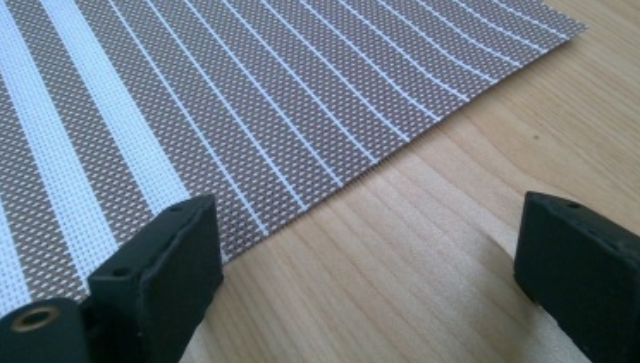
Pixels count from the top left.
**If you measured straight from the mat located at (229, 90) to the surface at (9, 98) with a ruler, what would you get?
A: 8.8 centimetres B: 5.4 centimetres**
A

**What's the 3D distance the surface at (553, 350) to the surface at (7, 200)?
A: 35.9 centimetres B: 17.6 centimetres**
B

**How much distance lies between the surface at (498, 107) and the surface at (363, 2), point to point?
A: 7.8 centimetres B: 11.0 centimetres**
A

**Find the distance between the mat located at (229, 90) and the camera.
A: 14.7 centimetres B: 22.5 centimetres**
A

